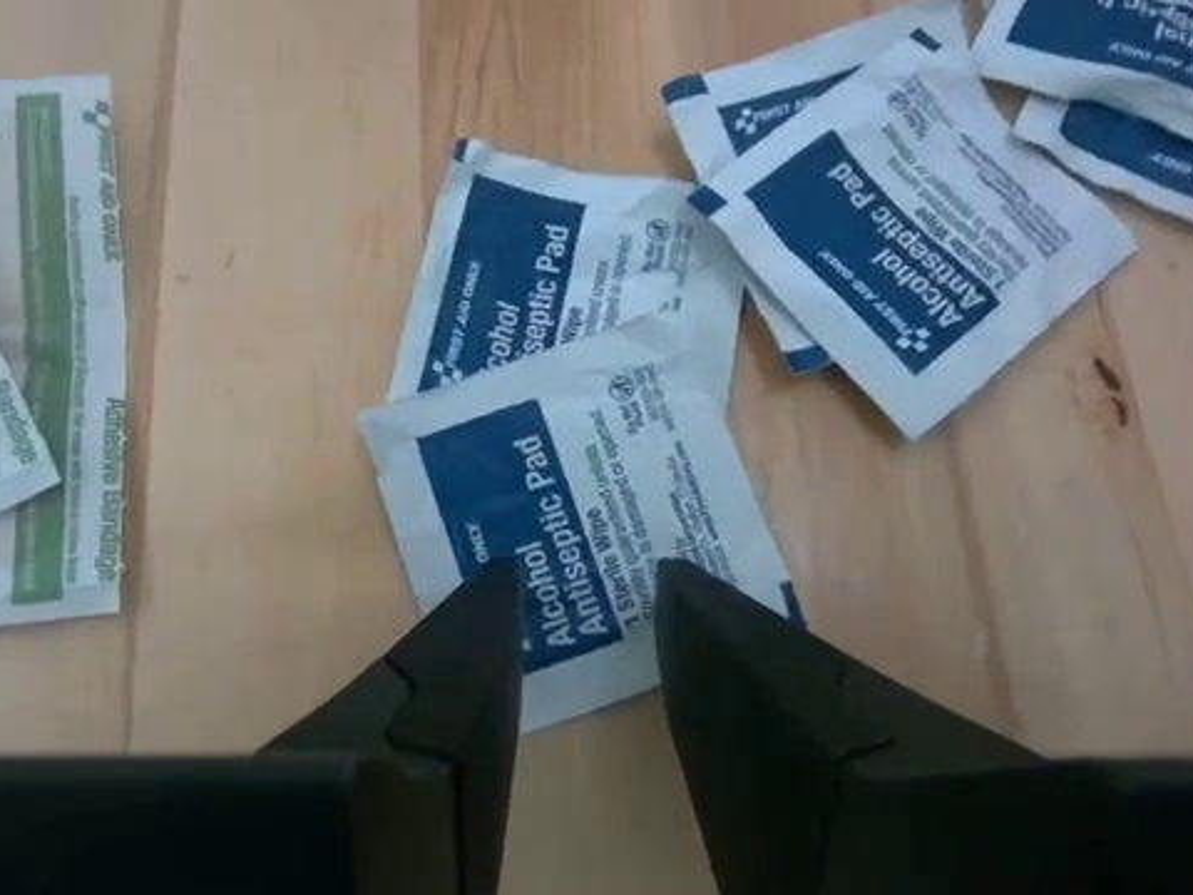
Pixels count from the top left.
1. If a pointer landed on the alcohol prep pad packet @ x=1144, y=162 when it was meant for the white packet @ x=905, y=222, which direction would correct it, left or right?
Left.
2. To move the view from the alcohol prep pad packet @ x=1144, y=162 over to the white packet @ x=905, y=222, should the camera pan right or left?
Left.
